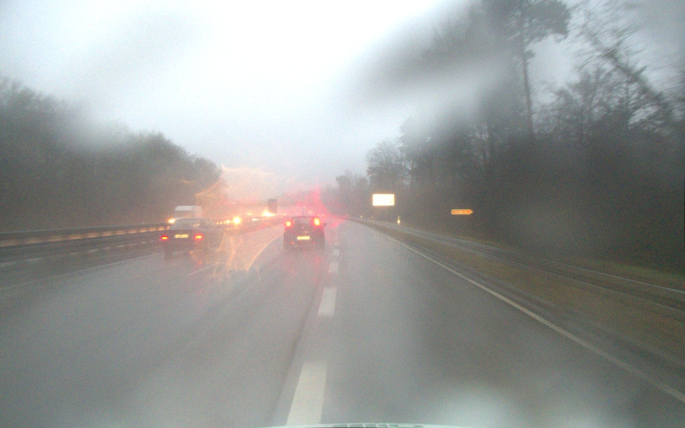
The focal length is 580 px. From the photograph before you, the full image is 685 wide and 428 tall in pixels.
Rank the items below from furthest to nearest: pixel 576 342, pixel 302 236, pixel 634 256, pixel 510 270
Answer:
1. pixel 302 236
2. pixel 634 256
3. pixel 510 270
4. pixel 576 342

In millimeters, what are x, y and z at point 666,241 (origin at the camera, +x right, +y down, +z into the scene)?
(9692, 906, 17557)

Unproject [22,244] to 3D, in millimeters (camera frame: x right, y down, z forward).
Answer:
(-9014, 887, 15929)

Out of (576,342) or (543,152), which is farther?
(543,152)

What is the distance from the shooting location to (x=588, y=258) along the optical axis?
21.7 m

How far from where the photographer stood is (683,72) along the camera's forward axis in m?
14.5

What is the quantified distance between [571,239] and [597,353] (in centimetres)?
1875

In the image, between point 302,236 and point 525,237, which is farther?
point 525,237

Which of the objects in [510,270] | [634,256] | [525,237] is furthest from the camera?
[525,237]

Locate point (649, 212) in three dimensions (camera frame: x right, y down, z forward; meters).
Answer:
(9.66, 0.06, 18.47)

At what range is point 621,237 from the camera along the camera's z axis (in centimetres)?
2029

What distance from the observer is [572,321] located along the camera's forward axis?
29.0ft

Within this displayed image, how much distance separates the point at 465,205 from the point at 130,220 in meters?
28.5

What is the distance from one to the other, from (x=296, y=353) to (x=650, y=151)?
1579 centimetres

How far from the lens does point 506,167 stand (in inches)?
1249

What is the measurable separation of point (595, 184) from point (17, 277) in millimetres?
24973

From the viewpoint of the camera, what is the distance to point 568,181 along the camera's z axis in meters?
27.1

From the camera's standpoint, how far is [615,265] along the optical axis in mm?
17423

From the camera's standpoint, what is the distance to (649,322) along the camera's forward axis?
795 centimetres

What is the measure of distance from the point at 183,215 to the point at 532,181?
1767cm

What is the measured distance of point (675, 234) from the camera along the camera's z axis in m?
17.5

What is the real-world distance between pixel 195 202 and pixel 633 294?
1556 centimetres

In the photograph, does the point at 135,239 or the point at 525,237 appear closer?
the point at 135,239
